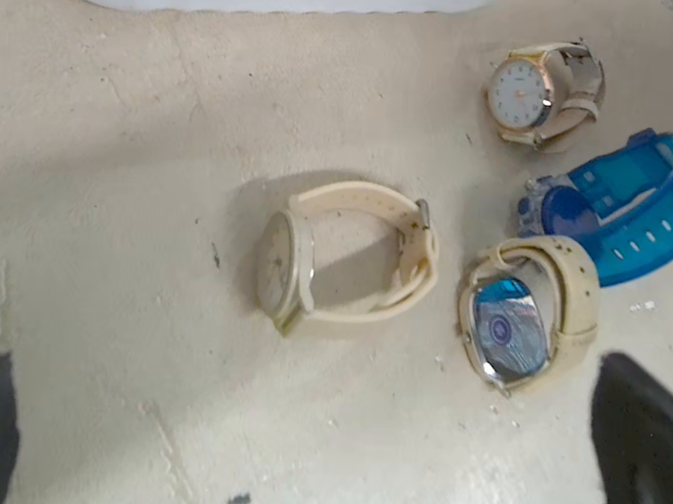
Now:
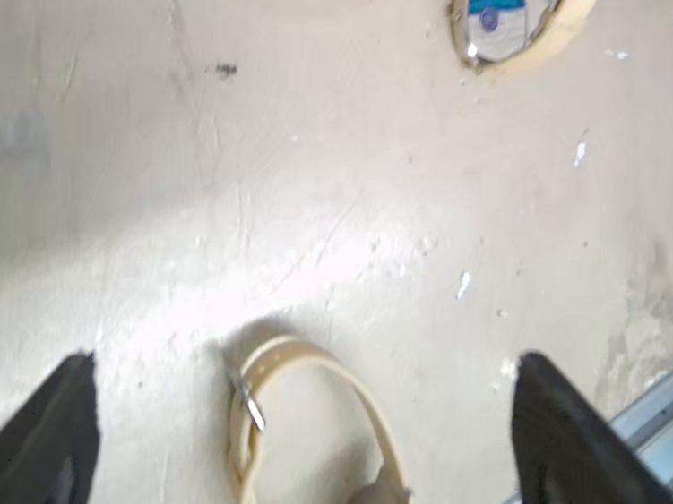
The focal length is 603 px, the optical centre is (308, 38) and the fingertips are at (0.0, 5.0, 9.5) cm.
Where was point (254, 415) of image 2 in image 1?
out of view
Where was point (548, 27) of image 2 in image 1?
[560, 345]
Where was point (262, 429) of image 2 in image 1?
out of view
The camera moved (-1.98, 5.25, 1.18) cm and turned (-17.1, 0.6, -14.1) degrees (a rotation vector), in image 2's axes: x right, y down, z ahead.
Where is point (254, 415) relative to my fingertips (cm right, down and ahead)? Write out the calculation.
Match in image 1: out of view, so can't triangulate
Depth ~ 17.4 cm
Right of the camera ~ -1.6 cm
Down from the camera ~ 10.2 cm
Offset = (right, down, depth) - fingertips = (-1.6, 10.2, 17.4) - (0.0, 5.0, 9.5) = (-1.6, 5.2, 7.9) cm
If I closed now, would that point be between the fingertips? no
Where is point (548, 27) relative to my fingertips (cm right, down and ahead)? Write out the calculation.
Match in image 1: (560, 345)
Lens distortion: small, but non-square pixels can throw off triangulation
Depth ~ 20.4 cm
Right of the camera = (x - centre x) * depth / focal length = (548 - 308) * 20.4 / 603 = 8.1 cm
Down from the camera = (y - centre y) * depth / focal length = (27 - 38) * 20.4 / 603 = -0.4 cm
Offset = (right, down, depth) - fingertips = (8.1, -0.4, 20.4) - (0.0, 5.0, 9.5) = (8.1, -5.4, 10.9) cm
If I closed now, would that point be between the fingertips? no
